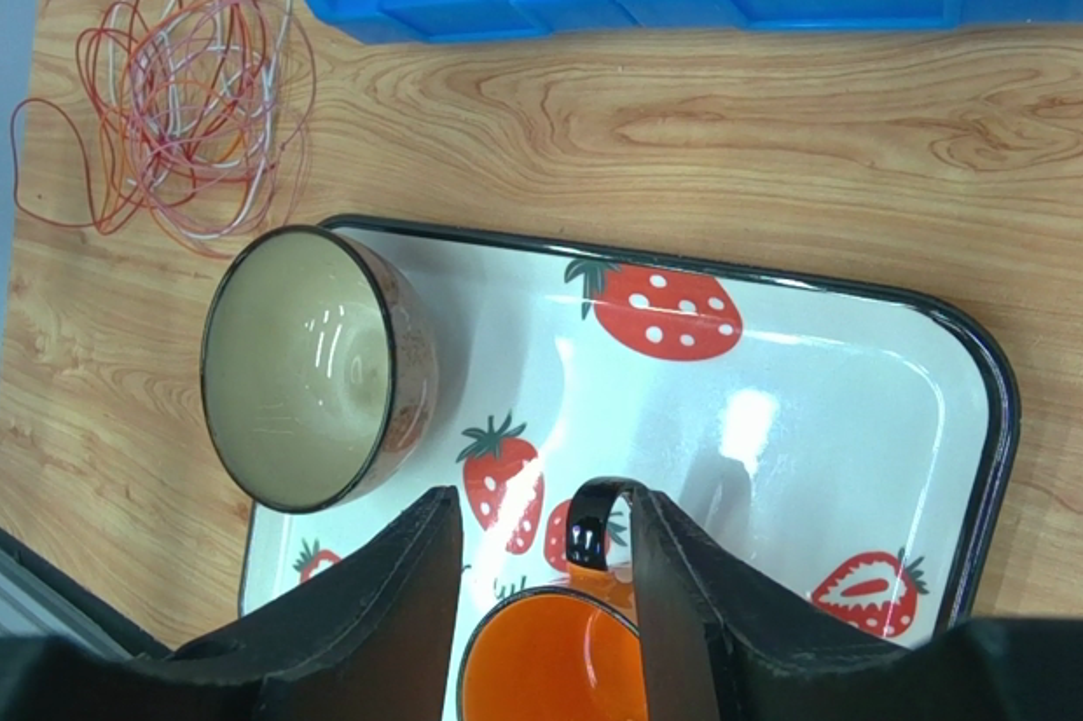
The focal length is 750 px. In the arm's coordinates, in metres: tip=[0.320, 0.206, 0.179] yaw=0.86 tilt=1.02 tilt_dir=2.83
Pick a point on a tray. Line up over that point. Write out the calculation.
Tray: pixel (816, 419)
Where the gripper would land: (773, 468)
Offset right in the picture ~ 0.016 m
Offset up in the picture ~ 0.018 m
Picture right, in the arm's axes = (cos(yaw), sin(yaw)) = (cos(0.86), sin(0.86)) = (0.652, 0.758)
Picture up, in the arm's axes = (-sin(yaw), cos(yaw)) = (-0.758, 0.652)
Move = offset right * picture right + offset up * picture up = 0.016 * (0.652, 0.758) + 0.018 * (-0.758, 0.652) = (-0.003, 0.024) m
Goal = tip + move = (0.320, 0.206) + (-0.003, 0.024) = (0.317, 0.230) m
Length of the move = sqrt((-0.003)**2 + 0.024**2) = 0.024 m
Lined up before moving (within 0.02 m)? 0.024 >= 0.02, so no
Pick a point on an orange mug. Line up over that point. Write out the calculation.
Orange mug: pixel (552, 702)
Where the gripper would land: (773, 468)
Offset right in the picture ~ -0.074 m
Offset up in the picture ~ -0.092 m
Picture right, in the arm's axes = (cos(yaw), sin(yaw)) = (cos(0.86), sin(0.86)) = (0.652, 0.758)
Picture up, in the arm's axes = (-sin(yaw), cos(yaw)) = (-0.758, 0.652)
Move = offset right * picture right + offset up * picture up = -0.074 * (0.652, 0.758) + (-0.092) * (-0.758, 0.652) = (0.021, -0.116) m
Goal = tip + move = (0.320, 0.206) + (0.021, -0.116) = (0.341, 0.090) m
Length of the move = sqrt(0.021**2 + (-0.116)**2) = 0.118 m
Lined up before moving (within 0.02 m)? 0.118 >= 0.02, so no
